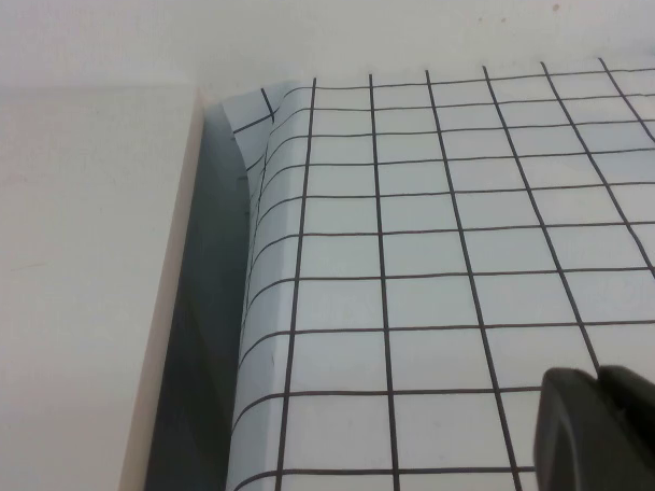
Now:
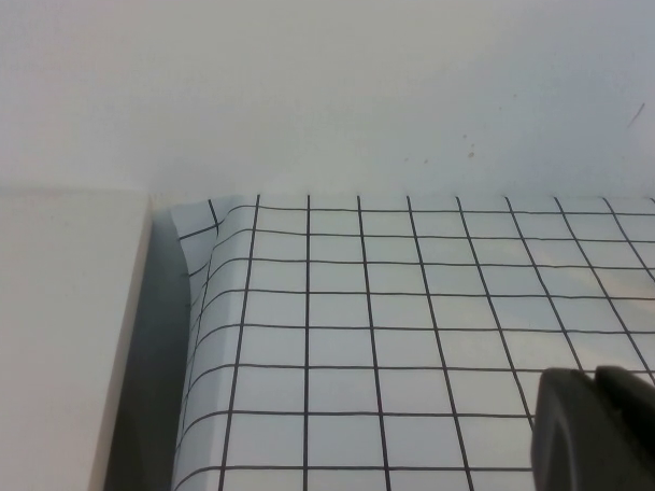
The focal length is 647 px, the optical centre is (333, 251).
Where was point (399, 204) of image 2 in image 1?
[474, 74]
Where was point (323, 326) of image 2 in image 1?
[396, 195]
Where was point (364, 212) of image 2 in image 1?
[434, 85]
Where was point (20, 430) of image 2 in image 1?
[72, 308]
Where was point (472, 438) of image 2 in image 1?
[585, 294]
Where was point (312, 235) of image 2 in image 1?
[377, 111]
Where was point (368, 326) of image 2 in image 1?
[449, 192]
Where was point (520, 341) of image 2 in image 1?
[632, 195]
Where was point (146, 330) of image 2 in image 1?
[207, 241]
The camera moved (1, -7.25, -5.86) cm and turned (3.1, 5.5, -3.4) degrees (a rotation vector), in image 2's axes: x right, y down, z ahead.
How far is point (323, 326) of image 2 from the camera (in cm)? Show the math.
Match in image 1: (396, 195)
Lens distortion: small
Corrected for the turn = (396, 195) rotated by (-3.1, -5.5, 3.4) degrees = (336, 232)
Disparity in y = 232 - 326 = -94 px
Pixels from centre = 232 - 251 = -19 px
Depth = (focal length * move down - pixels from centre * move ahead) / disparity = (647 * (-7.25) - (-19) * (-5.86)) / (-94) = (-4690.75 - 111.34) / (-94) = -4802.09 / (-94) = 51.1 cm
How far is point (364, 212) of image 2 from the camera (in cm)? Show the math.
Match in image 1: (434, 85)
Lens distortion: small
Corrected for the turn = (434, 85) rotated by (-3.1, -5.5, 3.4) degrees = (379, 128)
Disparity in y = 128 - 212 = -84 px
Pixels from centre = 128 - 251 = -123 px
Depth = (focal length * move down - pixels from centre * move ahead) / disparity = (647 * (-7.25) - (-123) * (-5.86)) / (-84) = (-4690.75 - 720.78) / (-84) = -5411.53 / (-84) = 64.4 cm
